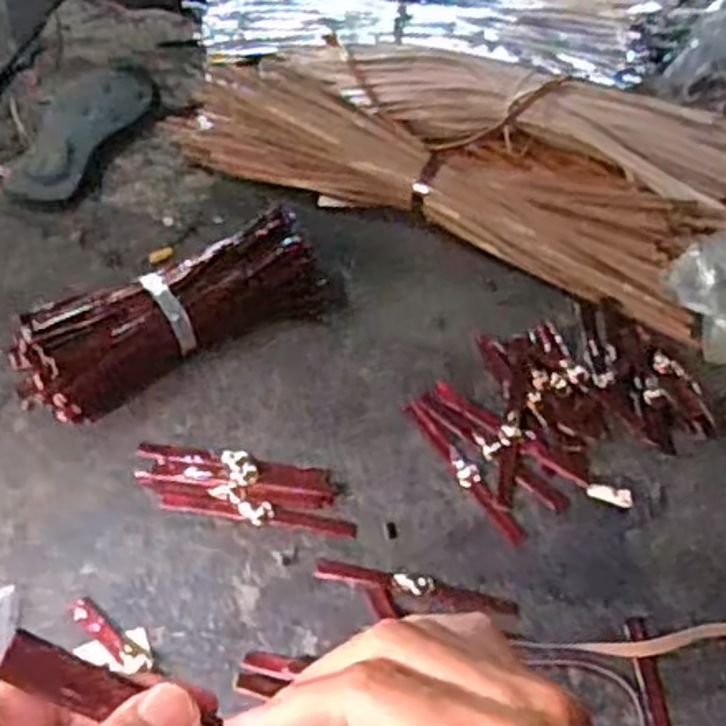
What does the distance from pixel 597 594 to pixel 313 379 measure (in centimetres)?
27.5

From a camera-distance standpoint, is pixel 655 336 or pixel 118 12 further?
pixel 118 12

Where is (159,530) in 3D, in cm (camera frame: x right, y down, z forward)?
(-14.8, 12.2, 70.9)

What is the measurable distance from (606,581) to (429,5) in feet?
2.27

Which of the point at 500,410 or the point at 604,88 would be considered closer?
the point at 500,410

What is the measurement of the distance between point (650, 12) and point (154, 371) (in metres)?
0.65

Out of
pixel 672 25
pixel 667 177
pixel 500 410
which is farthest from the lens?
pixel 672 25

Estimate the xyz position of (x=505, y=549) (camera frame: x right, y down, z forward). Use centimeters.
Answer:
(10.2, 13.4, 69.3)

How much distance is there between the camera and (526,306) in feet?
2.81

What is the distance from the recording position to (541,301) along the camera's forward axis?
86.4 cm

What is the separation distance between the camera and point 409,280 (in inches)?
33.54

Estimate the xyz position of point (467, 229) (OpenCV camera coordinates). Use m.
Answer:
(0.098, -0.126, 0.910)

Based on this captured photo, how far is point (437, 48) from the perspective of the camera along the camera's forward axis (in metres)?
1.03

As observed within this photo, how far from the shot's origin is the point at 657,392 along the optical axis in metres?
0.77

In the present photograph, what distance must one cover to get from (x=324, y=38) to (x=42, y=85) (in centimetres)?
30.5

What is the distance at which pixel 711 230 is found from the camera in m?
0.90

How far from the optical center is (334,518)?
2.326ft

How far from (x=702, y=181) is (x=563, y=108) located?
0.485ft

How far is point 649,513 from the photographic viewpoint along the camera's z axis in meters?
0.71

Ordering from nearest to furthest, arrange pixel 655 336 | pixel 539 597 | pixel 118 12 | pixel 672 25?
pixel 539 597 < pixel 655 336 < pixel 672 25 < pixel 118 12

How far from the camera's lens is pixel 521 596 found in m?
0.67

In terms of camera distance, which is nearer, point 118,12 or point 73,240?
point 73,240

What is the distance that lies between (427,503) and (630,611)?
0.530 feet
